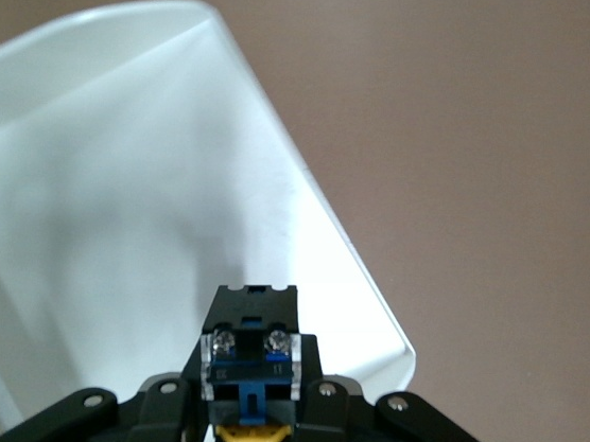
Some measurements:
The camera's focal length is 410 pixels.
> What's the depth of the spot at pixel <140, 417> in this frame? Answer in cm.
About 11 cm from the camera.
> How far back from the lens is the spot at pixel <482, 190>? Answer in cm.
The camera is 40 cm from the spot at pixel <482, 190>.
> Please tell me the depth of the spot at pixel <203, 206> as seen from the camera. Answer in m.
Estimated at 0.27 m.
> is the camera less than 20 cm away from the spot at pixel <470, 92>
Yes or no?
no
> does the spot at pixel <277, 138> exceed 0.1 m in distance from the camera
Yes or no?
yes
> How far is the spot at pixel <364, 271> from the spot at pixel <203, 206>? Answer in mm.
My estimate is 114 mm.
